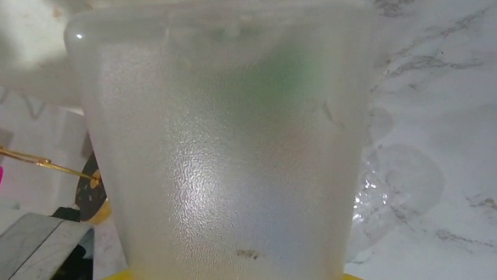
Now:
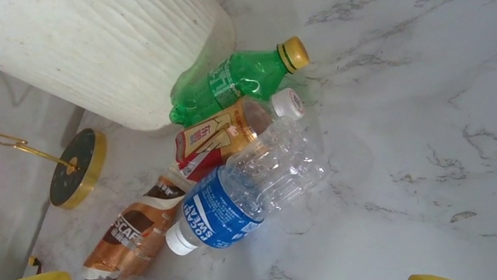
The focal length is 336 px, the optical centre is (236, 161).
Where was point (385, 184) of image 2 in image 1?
[460, 209]
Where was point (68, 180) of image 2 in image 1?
[93, 193]
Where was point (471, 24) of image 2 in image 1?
out of view
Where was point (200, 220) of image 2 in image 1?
hidden
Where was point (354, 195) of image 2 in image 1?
[422, 220]
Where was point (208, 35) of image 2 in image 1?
hidden
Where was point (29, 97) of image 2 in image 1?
[47, 108]
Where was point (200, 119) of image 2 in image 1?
hidden
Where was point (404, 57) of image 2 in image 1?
[472, 58]
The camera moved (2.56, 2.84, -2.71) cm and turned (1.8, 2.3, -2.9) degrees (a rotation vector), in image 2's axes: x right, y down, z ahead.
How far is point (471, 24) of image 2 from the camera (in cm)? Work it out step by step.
Same point in image 1: out of view, so can't triangulate
Depth by eye ≈ 25.4 cm
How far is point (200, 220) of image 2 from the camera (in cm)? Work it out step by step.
Same point in image 1: hidden, so can't triangulate
Depth by eye ≈ 27.7 cm
